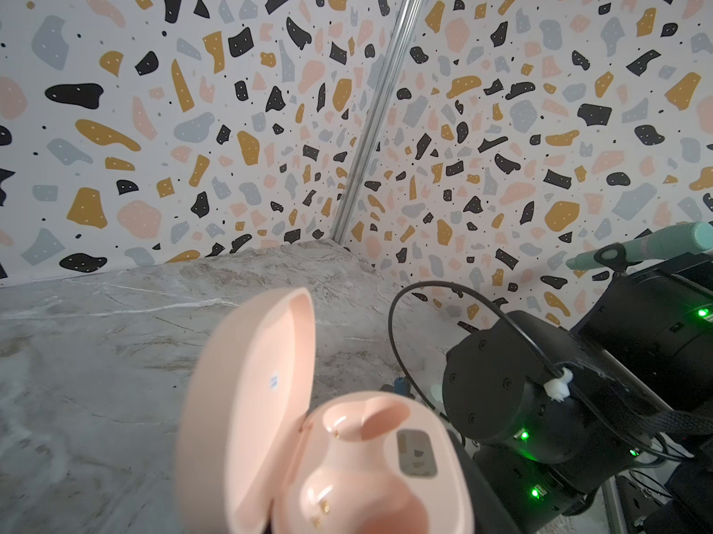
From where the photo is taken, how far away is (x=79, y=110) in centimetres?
36.8

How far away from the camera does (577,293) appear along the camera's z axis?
61.3 cm

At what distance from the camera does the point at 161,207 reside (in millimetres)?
490

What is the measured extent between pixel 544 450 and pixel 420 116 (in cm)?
73.9

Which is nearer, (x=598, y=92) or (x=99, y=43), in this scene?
(x=99, y=43)

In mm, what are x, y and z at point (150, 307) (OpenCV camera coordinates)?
(-272, 51, 410)

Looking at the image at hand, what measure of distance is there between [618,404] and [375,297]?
1.730 ft

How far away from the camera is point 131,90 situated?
1.298 ft

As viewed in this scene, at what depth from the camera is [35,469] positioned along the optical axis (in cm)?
23.2

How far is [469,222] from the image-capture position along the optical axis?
0.716 meters

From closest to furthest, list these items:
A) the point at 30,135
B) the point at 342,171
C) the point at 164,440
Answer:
the point at 164,440 < the point at 30,135 < the point at 342,171

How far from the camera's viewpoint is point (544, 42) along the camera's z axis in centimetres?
59.5

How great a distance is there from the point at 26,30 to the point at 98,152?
0.114m

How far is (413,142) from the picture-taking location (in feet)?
2.490

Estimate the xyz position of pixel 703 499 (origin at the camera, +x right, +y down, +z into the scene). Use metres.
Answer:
(0.383, 0.238, 0.294)

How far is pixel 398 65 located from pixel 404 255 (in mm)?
433

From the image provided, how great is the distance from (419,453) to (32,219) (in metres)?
0.514

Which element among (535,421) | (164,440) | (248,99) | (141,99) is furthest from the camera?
(248,99)

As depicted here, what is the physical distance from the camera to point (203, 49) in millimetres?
434

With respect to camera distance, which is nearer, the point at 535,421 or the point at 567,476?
the point at 535,421

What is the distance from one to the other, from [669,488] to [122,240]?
2.615ft

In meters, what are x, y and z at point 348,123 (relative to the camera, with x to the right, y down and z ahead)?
(-0.017, -0.319, 0.733)

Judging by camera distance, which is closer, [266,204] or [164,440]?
[164,440]
